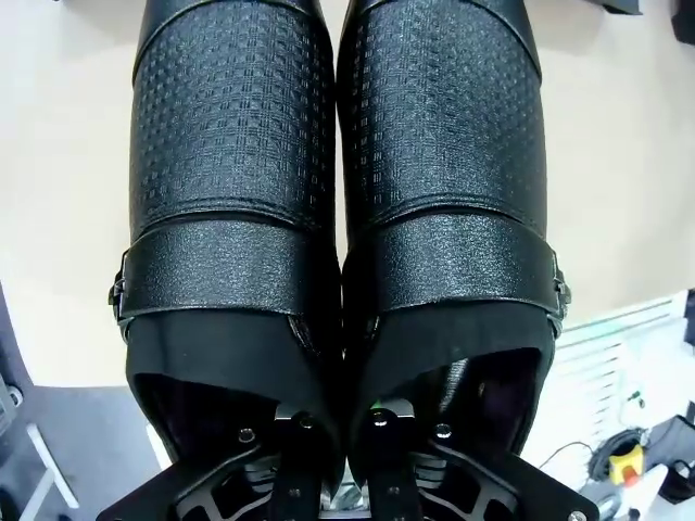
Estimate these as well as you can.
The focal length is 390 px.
Tell me the distance between the surface at 67,76 and the surface at 128,421. Give it in mm.
1432
Camera-to-surface at 128,421 range in mm?
1301
Which sits closer to the camera, the surface at 570,385 or the surface at 67,76, in this frame?
surface at 67,76
Report the depth value at the surface at 629,326. Give it in mm.
611
How much distance separates the camera from the surface at 168,77 in mm?
104
